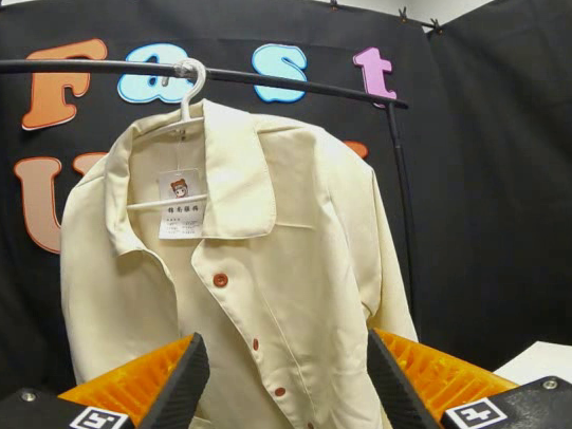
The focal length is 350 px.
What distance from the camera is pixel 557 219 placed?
3.252 ft

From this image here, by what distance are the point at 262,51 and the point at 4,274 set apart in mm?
1186

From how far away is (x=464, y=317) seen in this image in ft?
4.430

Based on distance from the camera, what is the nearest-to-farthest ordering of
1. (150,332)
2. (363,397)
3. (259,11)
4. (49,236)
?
1. (363,397)
2. (150,332)
3. (49,236)
4. (259,11)

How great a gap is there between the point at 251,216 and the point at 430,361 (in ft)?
0.836

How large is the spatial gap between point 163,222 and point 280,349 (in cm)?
22.8

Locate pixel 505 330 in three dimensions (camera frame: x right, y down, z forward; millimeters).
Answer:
(964, 609, 1189)

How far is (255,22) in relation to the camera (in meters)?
1.042

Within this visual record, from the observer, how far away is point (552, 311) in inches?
39.17

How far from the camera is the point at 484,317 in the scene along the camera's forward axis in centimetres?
129.9

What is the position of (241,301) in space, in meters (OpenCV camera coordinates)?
(-0.046, 0.105, 0.345)

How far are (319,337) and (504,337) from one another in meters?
1.348

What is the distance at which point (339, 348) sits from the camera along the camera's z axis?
12.63 inches

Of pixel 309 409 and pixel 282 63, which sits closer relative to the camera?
pixel 309 409

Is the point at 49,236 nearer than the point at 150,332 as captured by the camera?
No

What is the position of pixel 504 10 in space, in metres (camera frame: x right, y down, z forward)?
(0.968, -0.966, 0.973)

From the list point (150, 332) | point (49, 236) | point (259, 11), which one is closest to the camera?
point (150, 332)

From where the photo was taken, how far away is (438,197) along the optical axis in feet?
4.347

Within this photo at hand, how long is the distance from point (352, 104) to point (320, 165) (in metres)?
0.993

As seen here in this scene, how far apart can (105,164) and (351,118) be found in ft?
3.327

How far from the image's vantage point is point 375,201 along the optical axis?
0.349 m

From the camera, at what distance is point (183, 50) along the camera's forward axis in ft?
3.129

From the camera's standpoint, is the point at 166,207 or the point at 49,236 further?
the point at 49,236
